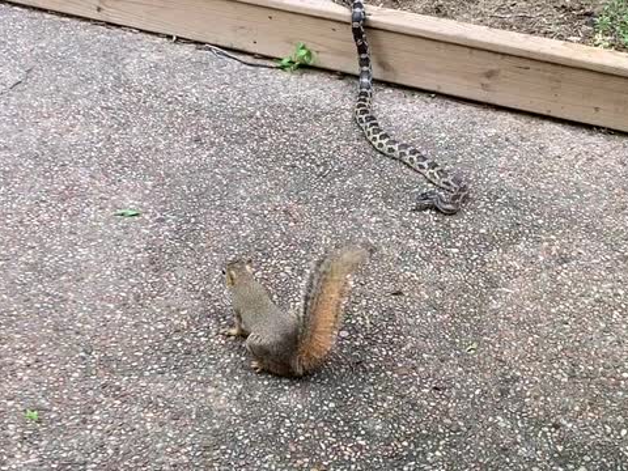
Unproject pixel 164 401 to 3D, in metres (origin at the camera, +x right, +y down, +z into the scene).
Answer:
(-0.54, 0.59, 3.34)

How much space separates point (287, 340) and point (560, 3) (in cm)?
334

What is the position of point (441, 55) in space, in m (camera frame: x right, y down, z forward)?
(0.71, -1.01, 5.23)

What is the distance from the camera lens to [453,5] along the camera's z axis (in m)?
5.65

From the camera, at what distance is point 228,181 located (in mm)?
4615

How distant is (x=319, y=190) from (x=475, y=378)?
144 cm

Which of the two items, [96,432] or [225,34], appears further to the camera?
[225,34]

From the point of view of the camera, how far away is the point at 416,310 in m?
3.82

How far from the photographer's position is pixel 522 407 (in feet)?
11.1

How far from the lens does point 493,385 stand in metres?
3.46

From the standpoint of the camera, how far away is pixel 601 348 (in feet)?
12.0

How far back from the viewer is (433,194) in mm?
4467

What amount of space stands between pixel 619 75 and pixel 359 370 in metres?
2.39

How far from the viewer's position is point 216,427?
3.23 meters

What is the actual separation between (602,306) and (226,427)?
1.67 meters

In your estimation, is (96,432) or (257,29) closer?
(96,432)

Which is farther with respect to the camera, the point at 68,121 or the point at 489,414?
the point at 68,121

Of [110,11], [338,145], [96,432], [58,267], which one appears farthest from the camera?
[110,11]

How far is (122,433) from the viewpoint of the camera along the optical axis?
10.5 feet

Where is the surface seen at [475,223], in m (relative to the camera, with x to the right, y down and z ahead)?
(0.76, -0.06, 4.37)

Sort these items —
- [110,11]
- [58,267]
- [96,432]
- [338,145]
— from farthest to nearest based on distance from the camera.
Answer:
1. [110,11]
2. [338,145]
3. [58,267]
4. [96,432]

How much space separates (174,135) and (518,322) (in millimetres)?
2164

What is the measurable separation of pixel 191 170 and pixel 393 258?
1196 mm
